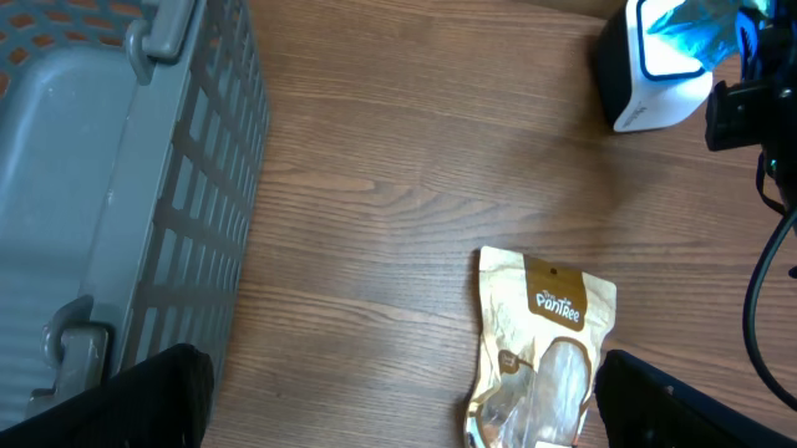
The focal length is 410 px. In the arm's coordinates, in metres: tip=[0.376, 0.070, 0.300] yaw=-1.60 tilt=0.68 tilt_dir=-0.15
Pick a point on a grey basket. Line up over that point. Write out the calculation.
Grey basket: pixel (153, 106)
Going straight down, the gripper lands at: (367, 327)
Error right in the image ≈ -0.093 m
Error up in the image ≈ 0.091 m
Image right, in the arm's axes = (cos(yaw), sin(yaw)) = (cos(-1.60), sin(-1.60)) = (-0.029, -1.000)
Image up, in the arm's axes = (-sin(yaw), cos(yaw)) = (1.000, -0.029)
Move = error right × image right + error up × image up = -0.093 × (-0.029, -1.000) + 0.091 × (1.000, -0.029) = (0.094, 0.090) m
New position = tip + move = (0.376, 0.070) + (0.094, 0.090) = (0.470, 0.160) m
Distance to move = √(0.094² + 0.090²) = 0.130 m
Lined up before the move (within 0.02 m)? 0.130 ≥ 0.02, so no
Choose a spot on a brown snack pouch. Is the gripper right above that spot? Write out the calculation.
Brown snack pouch: pixel (549, 304)
Going straight down, the gripper lands at: (367, 327)
Error right in the image ≈ 0.166 m
Error up in the image ≈ 0.023 m
Image right, in the arm's axes = (cos(yaw), sin(yaw)) = (cos(-1.60), sin(-1.60)) = (-0.029, -1.000)
Image up, in the arm's axes = (-sin(yaw), cos(yaw)) = (1.000, -0.029)
Move = error right × image right + error up × image up = 0.166 × (-0.029, -1.000) + 0.023 × (1.000, -0.029) = (0.018, -0.167) m
New position = tip + move = (0.376, 0.070) + (0.018, -0.167) = (0.394, -0.097) m
Distance to move = √(0.018² + (-0.167)²) = 0.168 m
Lined up (within 0.02 m)? 0.168 ≥ 0.02, so no
